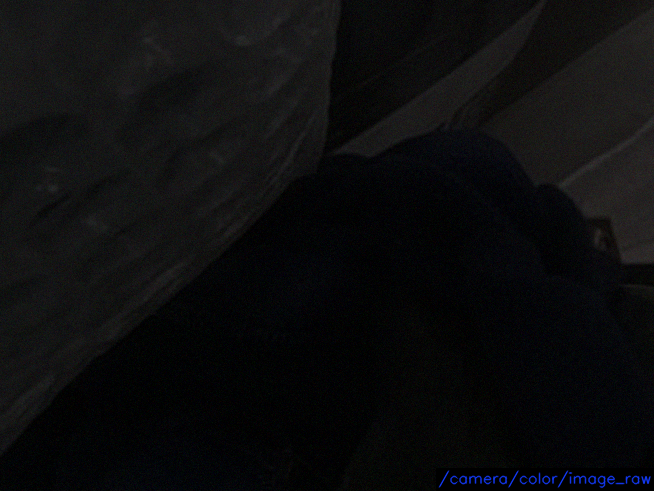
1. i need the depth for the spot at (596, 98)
44.3 centimetres
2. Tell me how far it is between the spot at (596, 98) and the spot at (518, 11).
9.6 centimetres
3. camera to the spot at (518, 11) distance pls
37.0 centimetres
